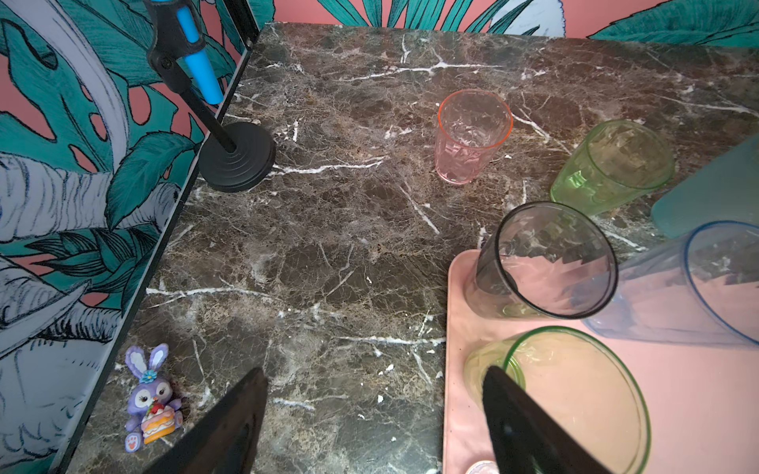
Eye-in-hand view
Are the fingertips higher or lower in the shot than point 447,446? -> Higher
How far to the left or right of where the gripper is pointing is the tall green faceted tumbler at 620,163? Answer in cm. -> 30.1 centimetres right
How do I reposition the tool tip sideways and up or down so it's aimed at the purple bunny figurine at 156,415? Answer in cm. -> 21.0 centimetres left, 18.5 centimetres down
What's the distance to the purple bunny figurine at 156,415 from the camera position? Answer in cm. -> 26.4 centimetres
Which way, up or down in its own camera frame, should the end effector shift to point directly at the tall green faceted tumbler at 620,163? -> Up
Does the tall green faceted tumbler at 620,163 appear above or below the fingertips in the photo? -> Above
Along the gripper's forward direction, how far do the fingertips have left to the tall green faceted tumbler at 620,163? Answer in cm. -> 25.1 centimetres
